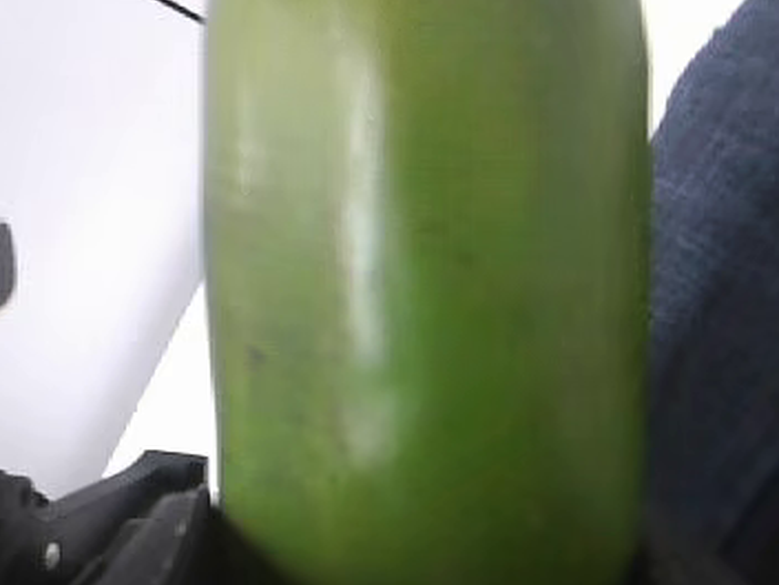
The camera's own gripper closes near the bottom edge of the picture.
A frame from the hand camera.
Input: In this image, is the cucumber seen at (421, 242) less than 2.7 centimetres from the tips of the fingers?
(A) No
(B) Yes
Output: A
